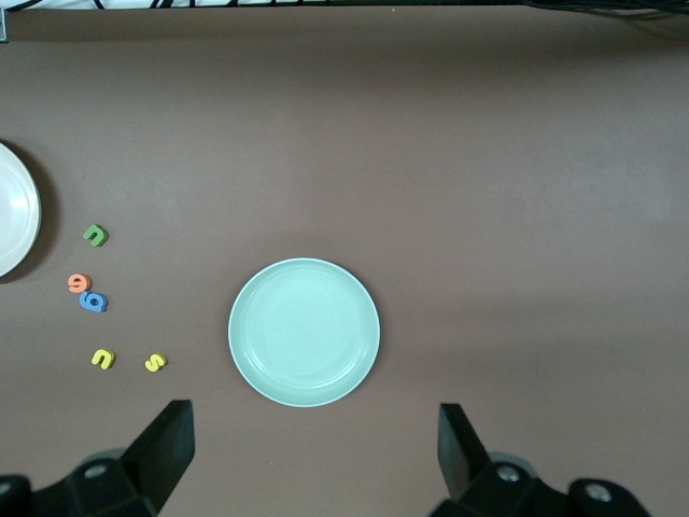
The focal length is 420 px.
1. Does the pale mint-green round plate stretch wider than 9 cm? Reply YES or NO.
YES.
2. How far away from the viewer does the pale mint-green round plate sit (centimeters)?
56.6
